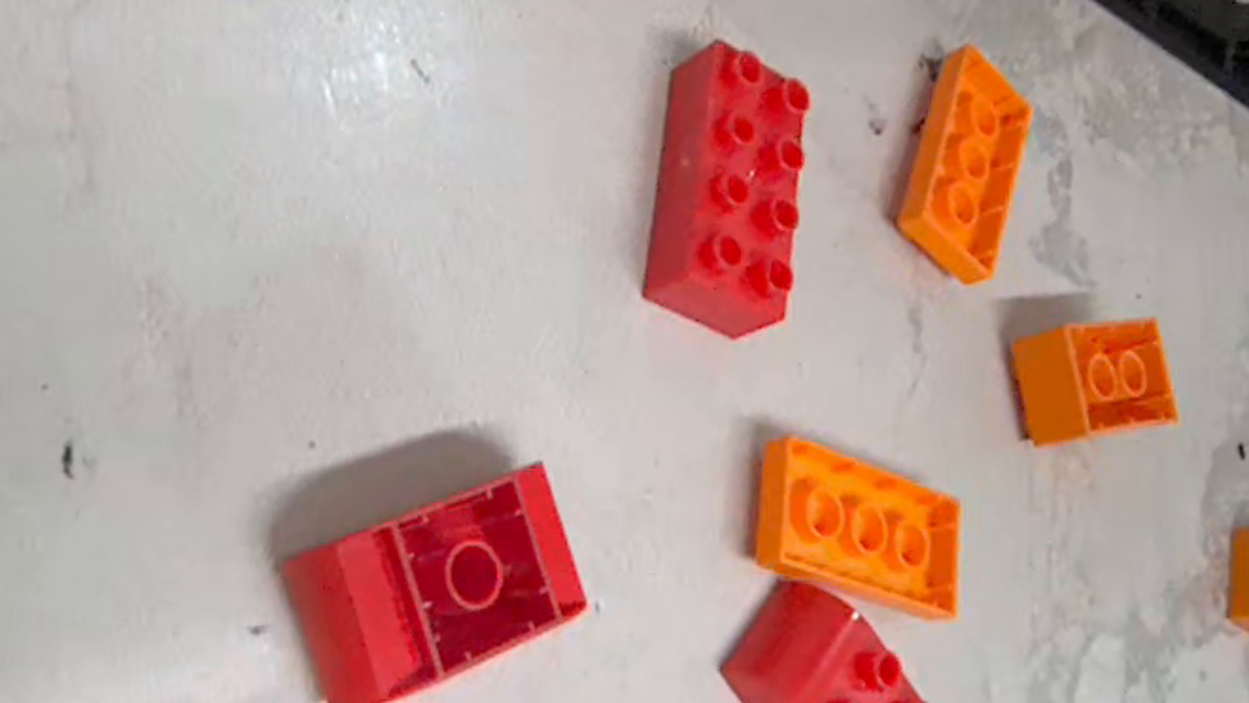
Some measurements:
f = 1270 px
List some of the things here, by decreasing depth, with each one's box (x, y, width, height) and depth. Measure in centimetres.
orange toy brick: [898, 47, 134, 238]; 38.0 cm
orange toy brick: [1013, 319, 164, 127]; 37.2 cm
orange toy brick: [754, 437, 206, 183]; 32.6 cm
red toy brick: [644, 42, 165, 296]; 31.5 cm

